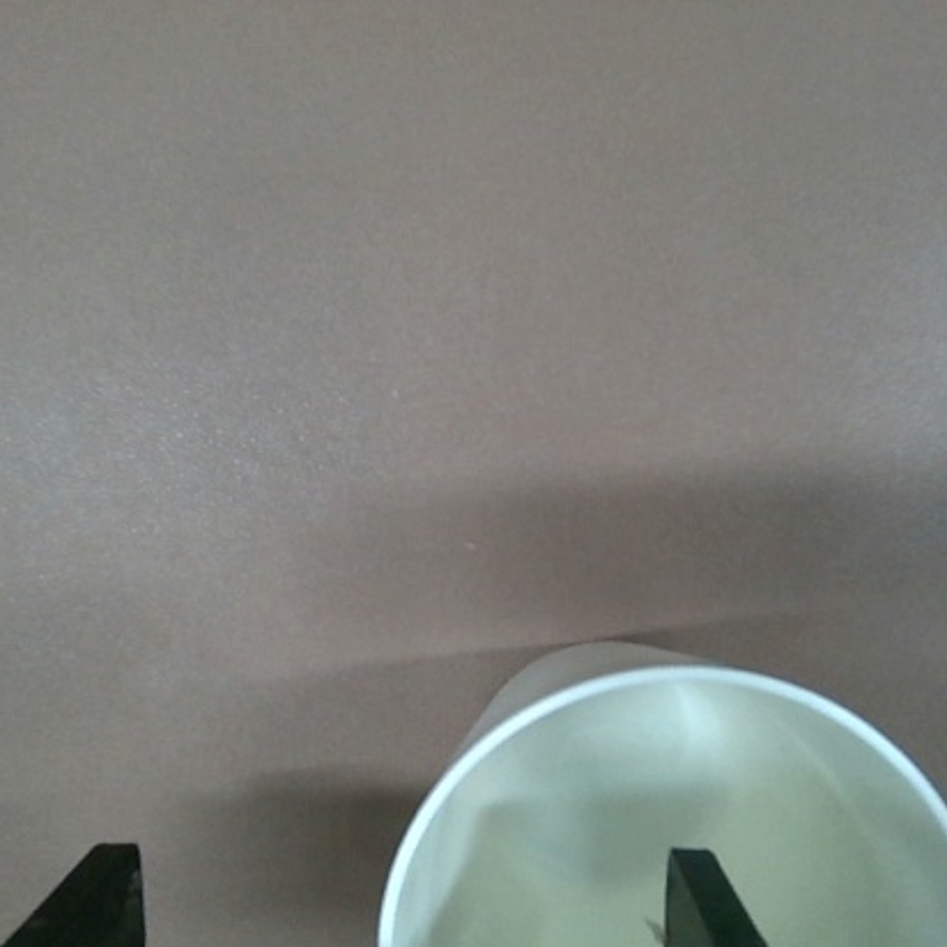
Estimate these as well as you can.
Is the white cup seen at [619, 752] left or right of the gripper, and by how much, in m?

right 0.045 m

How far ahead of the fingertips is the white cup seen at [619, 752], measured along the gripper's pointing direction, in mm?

approximately 32 mm

